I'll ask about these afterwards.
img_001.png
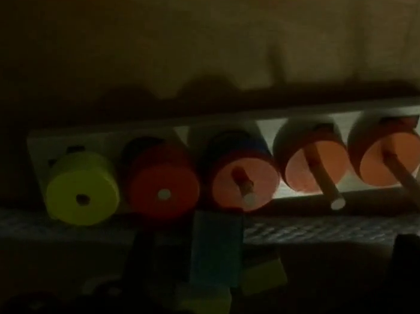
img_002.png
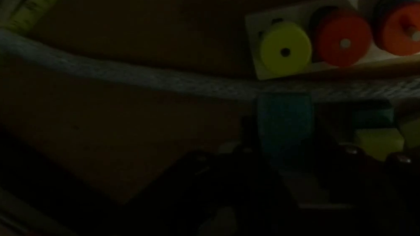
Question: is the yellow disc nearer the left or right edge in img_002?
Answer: Right.

